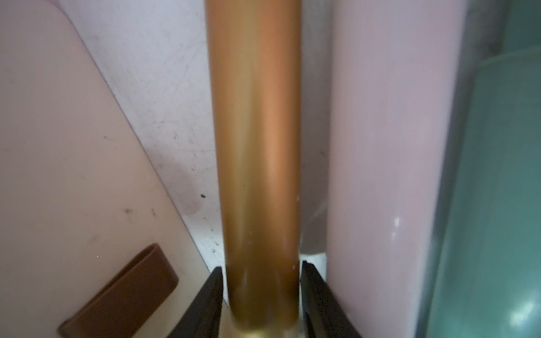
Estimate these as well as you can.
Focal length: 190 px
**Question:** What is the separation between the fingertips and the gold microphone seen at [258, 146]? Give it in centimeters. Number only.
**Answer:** 6.5

